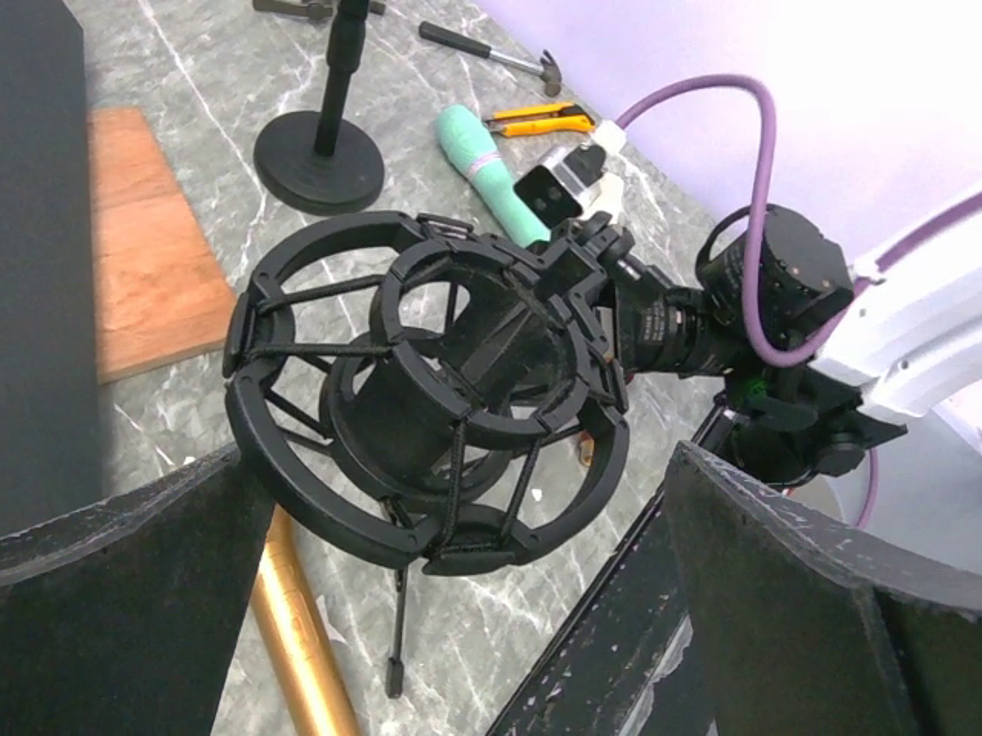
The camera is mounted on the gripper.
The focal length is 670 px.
**Question:** What's the along-axis gap between the gripper tips and the gold microphone located at <284, 604> in metres? Number only.
**Answer:** 0.051

**Question:** How far left/right must the TCP travel to sit in line with the gold microphone located at <284, 604> in metres?
**Answer:** left 0.114

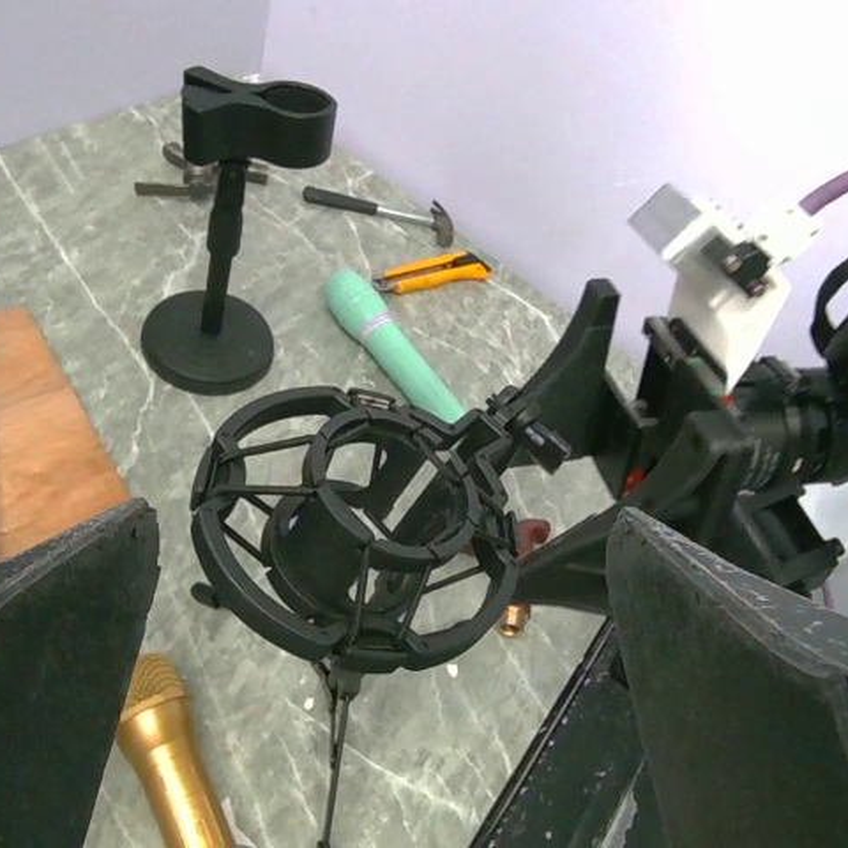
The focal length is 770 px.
**Question:** What's the along-axis gap between the gripper tips and the gold microphone located at <158, 742> in metres? Number only.
**Answer:** 0.048

**Question:** How far left/right must the TCP travel to sit in line with the gold microphone located at <158, 742> in metres?
**Answer:** left 0.136

